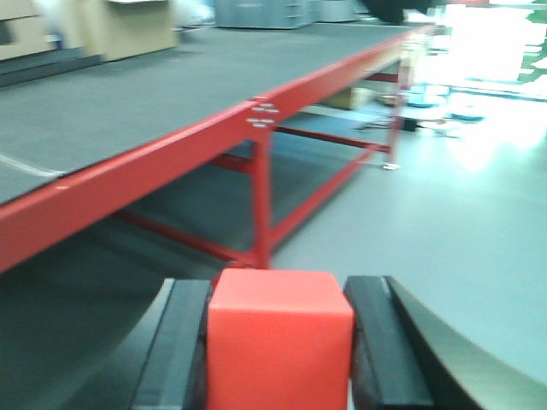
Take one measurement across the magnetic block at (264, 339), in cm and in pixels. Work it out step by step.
Actual size ≈ 3.4 cm
Opposite edges: (207, 338), (351, 342)
Apparent size = √((351 − 207)² + (342 − 338)²) = 144 px
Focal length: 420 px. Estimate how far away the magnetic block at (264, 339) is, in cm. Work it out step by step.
Distance from the camera = focal length × actual size ÷ apparent size = 420 × 3.4 ÷ 144 = 9.9 cm
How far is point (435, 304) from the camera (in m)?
1.539
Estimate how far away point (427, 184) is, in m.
2.381
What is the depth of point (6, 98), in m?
1.315
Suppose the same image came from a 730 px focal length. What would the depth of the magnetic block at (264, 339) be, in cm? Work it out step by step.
Distance from the camera = focal length × actual size ÷ apparent size = 730 × 3.4 ÷ 144 = 17.2 cm
